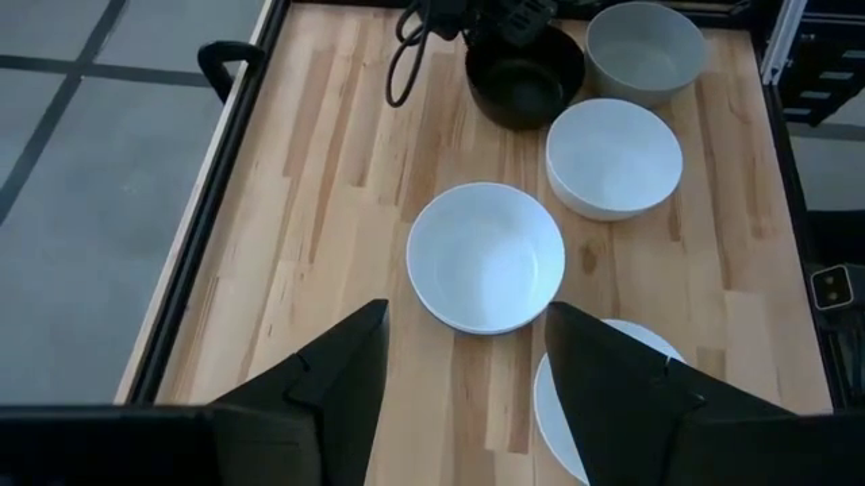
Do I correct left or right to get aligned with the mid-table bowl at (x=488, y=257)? Right
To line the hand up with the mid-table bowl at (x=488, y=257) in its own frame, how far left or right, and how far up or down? 4.9 centimeters right, then 12.9 centimeters down
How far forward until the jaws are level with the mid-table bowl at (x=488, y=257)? About 37.4 centimeters
